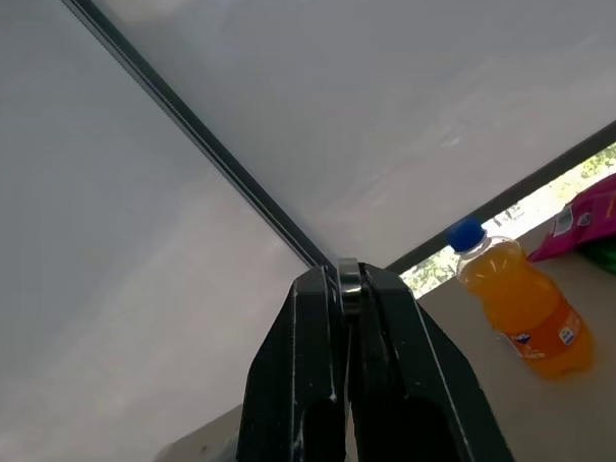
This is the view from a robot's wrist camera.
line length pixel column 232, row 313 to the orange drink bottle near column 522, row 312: 688 mm
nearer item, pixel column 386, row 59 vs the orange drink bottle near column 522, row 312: the orange drink bottle near column 522, row 312
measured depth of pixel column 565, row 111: 606 mm
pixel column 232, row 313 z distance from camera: 903 mm
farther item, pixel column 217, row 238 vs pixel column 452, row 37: pixel column 217, row 238
